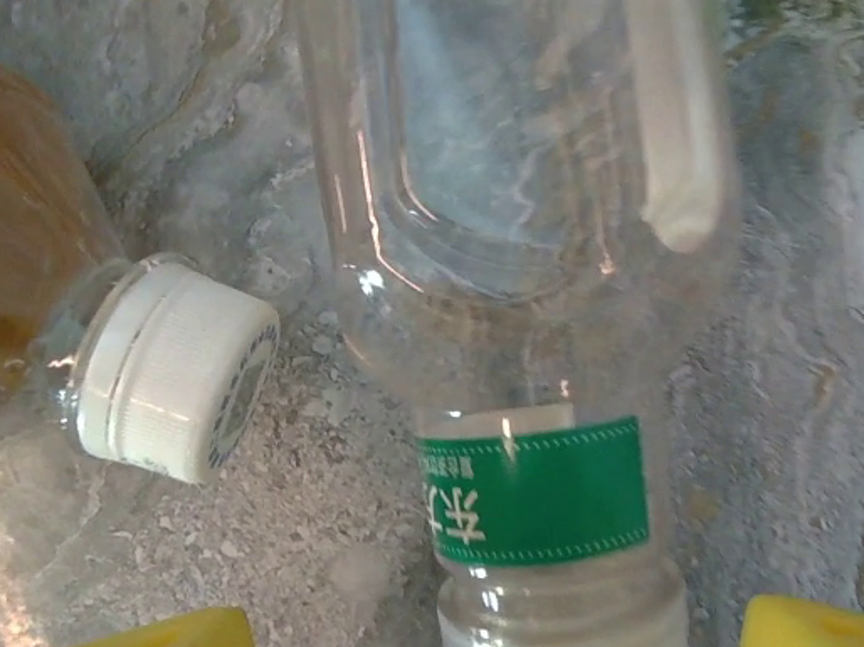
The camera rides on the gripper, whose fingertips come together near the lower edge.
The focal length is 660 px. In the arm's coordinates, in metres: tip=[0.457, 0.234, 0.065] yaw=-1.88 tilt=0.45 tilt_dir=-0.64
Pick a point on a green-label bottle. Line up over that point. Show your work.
Green-label bottle: at (530, 486)
Where the gripper would land: (495, 629)
Offset right in the picture ≈ 0.005 m
Offset up in the picture ≈ 0.021 m
Picture right, in the arm's axes = (cos(yaw), sin(yaw)) = (cos(-1.88), sin(-1.88)) = (-0.304, -0.953)
Picture up, in the arm's axes = (-sin(yaw), cos(yaw)) = (0.953, -0.304)
Move = offset right × picture right + offset up × picture up = 0.005 × (-0.304, -0.953) + 0.021 × (0.953, -0.304) = (0.018, -0.011) m
New position = tip + move = (0.457, 0.234) + (0.018, -0.011) = (0.475, 0.223) m
Length of the move = √(0.018² + (-0.011)²) = 0.021 m
Lined up before the move (within 0.02 m)? 0.021 ≥ 0.02, so no
